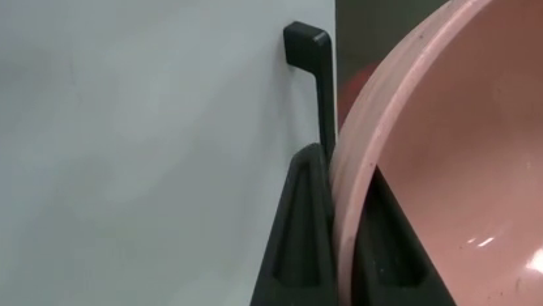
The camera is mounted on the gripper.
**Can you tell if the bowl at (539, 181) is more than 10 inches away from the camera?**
No.

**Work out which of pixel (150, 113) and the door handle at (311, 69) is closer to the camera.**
pixel (150, 113)

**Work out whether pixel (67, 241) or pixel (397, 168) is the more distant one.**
pixel (67, 241)

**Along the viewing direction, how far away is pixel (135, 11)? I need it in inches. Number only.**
6

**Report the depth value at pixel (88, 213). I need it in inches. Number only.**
7

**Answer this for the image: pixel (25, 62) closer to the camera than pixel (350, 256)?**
No.

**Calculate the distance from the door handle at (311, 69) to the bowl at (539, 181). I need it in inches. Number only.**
5

